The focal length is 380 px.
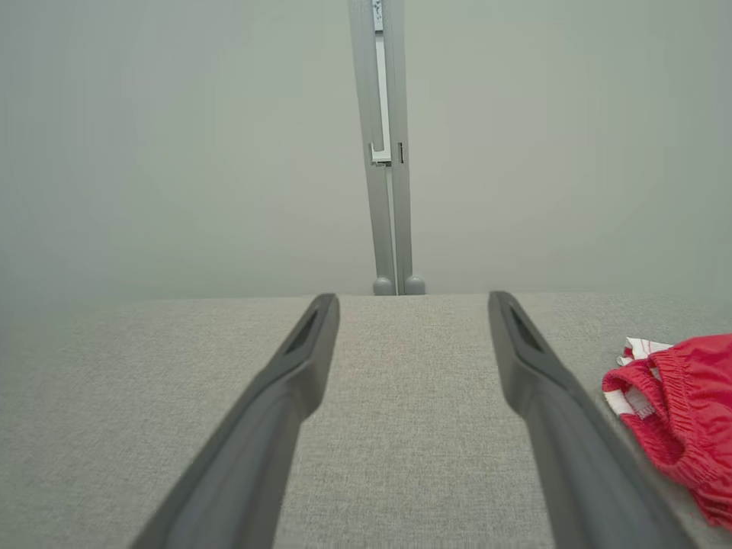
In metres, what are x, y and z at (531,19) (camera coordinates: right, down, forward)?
(0.254, -0.395, 0.551)

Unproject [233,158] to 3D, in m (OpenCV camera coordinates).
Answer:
(-0.244, -0.215, 0.718)

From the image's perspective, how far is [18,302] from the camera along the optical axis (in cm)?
93.6

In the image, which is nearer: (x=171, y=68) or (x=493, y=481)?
(x=493, y=481)

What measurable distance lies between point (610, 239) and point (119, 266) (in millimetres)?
1023

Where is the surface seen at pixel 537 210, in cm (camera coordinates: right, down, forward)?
(32.3, -12.1, 68.3)

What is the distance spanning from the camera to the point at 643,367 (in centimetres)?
27.8

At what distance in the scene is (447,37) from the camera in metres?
0.582

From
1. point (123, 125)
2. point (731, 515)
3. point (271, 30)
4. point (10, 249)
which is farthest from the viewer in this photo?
point (10, 249)

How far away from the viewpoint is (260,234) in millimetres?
780

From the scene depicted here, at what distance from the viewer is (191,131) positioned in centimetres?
70.4

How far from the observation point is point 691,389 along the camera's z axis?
246 mm

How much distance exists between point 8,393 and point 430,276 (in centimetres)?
63.6

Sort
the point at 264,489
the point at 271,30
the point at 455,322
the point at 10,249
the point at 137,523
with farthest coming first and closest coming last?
the point at 10,249 > the point at 271,30 > the point at 455,322 > the point at 137,523 > the point at 264,489

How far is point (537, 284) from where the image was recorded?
0.753 meters

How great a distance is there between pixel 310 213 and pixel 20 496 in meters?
0.568

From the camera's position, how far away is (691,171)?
0.610m

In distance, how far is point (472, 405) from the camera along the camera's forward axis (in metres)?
0.291

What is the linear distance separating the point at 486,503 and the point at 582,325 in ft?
0.757

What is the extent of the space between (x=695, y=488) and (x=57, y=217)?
1066 mm

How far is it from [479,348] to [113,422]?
0.317m

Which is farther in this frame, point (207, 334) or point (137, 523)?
point (207, 334)
